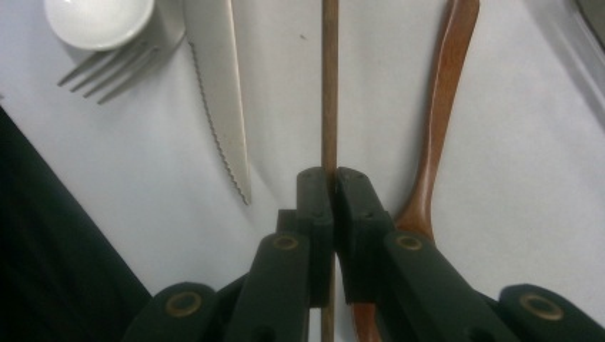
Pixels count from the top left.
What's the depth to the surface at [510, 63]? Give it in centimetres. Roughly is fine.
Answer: 16 cm
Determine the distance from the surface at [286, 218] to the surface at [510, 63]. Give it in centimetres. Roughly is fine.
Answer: 15 cm
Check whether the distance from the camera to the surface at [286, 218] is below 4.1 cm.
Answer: No
